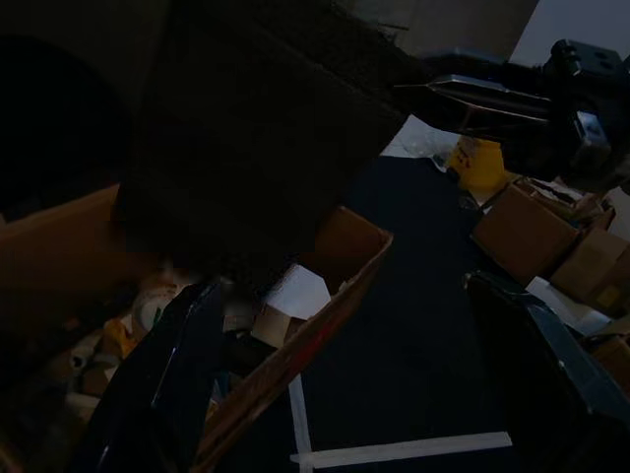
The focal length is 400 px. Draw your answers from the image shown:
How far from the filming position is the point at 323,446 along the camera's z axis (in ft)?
2.937

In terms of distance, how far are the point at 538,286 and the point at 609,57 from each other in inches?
50.25

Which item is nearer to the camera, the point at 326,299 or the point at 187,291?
the point at 187,291

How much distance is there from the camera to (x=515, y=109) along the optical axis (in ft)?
0.625

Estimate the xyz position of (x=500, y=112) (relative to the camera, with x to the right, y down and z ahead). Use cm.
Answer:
(8.7, -5.8, 19.1)

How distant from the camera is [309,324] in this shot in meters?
0.489

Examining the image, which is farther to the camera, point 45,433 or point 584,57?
point 45,433

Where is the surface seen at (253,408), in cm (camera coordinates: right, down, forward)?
(-8.1, 21.8, 49.5)

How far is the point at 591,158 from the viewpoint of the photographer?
0.589 ft

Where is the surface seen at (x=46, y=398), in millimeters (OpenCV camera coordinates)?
(-334, 203, 486)

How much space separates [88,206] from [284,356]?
0.315 meters

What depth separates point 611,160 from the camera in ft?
0.606

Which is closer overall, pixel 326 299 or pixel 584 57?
pixel 584 57

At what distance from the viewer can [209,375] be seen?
0.294ft

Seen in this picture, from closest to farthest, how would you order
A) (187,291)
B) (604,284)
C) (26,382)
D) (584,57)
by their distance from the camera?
1. (187,291)
2. (584,57)
3. (26,382)
4. (604,284)

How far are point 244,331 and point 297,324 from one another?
77 mm

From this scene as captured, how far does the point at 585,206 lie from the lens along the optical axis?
4.065ft

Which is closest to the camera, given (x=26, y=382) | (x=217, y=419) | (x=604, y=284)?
(x=217, y=419)

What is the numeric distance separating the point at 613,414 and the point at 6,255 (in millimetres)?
560

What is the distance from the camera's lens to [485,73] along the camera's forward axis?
7.68 inches

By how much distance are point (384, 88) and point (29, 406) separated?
0.550 meters

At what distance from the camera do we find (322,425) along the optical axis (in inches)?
36.50

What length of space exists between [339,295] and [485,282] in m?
0.430
